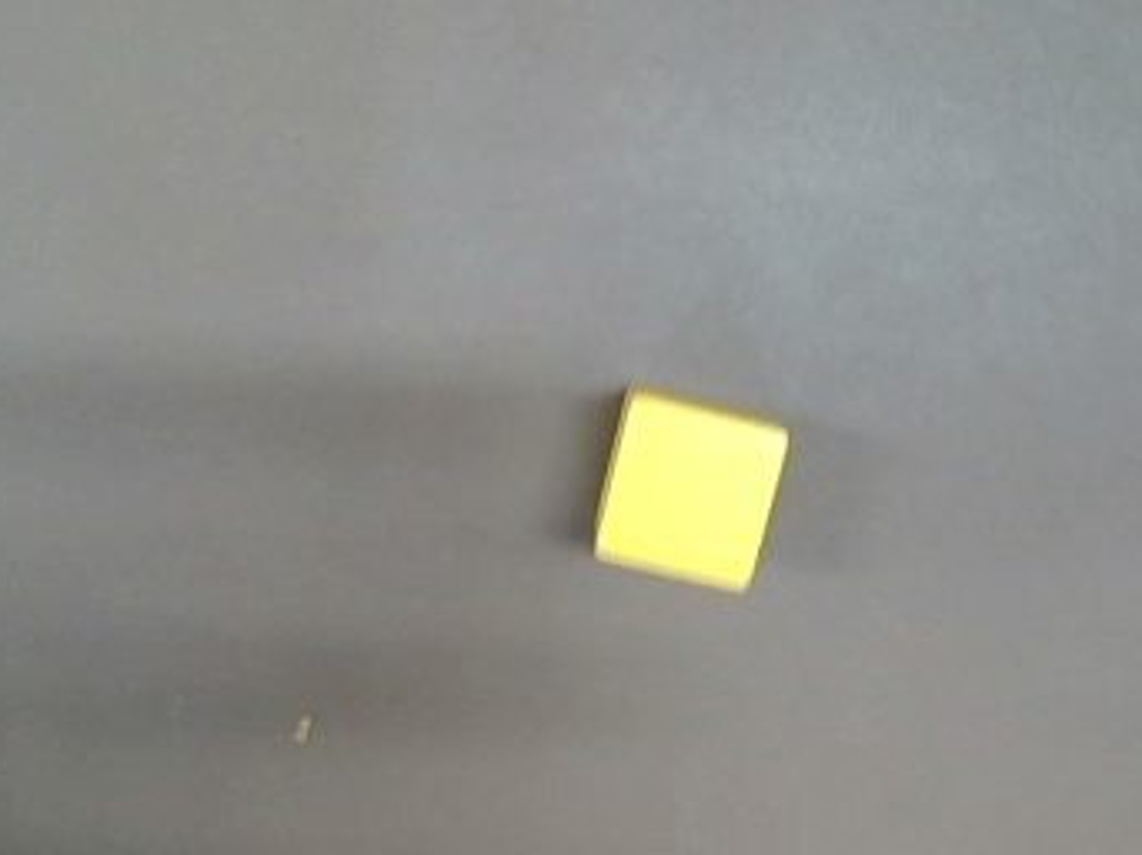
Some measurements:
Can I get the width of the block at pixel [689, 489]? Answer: roughly 5 centimeters
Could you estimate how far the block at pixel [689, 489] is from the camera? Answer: 39 centimeters.
